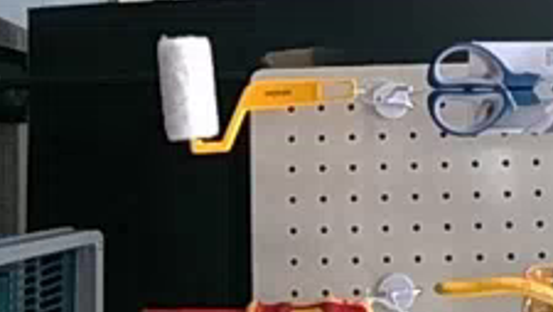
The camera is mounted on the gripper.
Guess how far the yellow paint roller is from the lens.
0.416 m
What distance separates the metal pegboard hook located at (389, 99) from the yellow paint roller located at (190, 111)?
0.188 m
